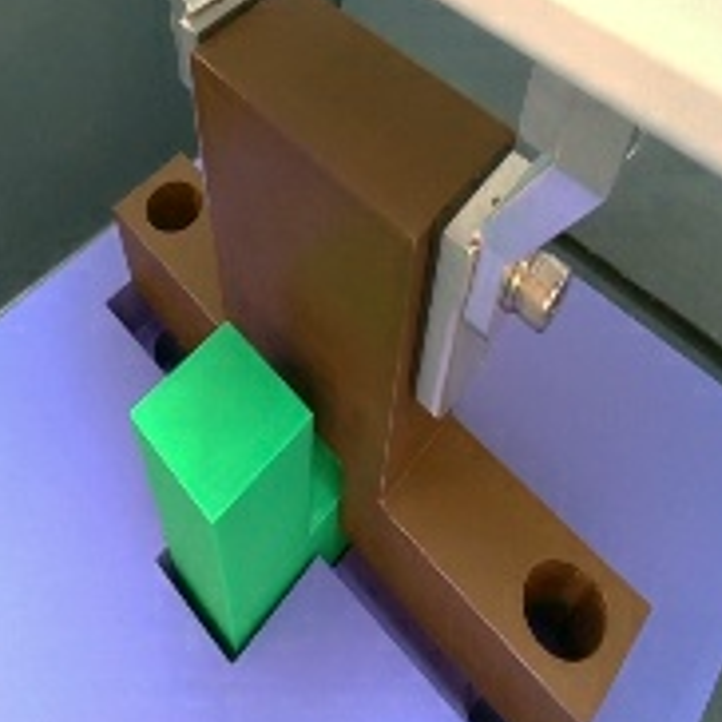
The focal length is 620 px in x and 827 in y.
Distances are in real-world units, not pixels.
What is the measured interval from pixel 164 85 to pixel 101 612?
0.752 ft

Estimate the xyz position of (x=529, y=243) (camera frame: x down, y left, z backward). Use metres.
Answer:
(-0.014, -0.027, -0.104)

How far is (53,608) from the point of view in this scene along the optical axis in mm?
164

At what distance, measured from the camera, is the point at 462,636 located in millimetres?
162

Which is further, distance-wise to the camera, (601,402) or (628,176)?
(628,176)

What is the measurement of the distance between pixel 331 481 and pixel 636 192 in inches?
8.38

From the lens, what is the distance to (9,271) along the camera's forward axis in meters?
0.286

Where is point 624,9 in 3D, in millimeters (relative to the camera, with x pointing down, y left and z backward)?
(-28, -27, -68)

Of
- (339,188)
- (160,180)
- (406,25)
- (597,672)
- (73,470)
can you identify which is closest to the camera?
(339,188)

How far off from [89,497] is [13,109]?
0.534 ft

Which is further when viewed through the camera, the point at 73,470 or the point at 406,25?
the point at 406,25

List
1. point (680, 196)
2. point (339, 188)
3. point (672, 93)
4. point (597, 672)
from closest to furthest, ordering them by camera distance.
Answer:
point (672, 93)
point (339, 188)
point (597, 672)
point (680, 196)

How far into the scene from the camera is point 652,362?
22.8 cm

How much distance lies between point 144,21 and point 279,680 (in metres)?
0.253

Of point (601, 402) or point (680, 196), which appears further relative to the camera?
point (680, 196)

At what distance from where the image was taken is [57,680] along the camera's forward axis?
0.155 m

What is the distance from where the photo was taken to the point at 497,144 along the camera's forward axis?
4.61 inches

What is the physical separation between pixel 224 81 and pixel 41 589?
0.119m

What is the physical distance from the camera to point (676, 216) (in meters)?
0.305

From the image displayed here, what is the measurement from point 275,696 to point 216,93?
0.113 m

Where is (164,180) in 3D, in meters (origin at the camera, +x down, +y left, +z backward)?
(-0.047, 0.068, -0.211)

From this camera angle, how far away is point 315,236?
0.124 meters

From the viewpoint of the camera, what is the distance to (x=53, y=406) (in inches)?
7.71
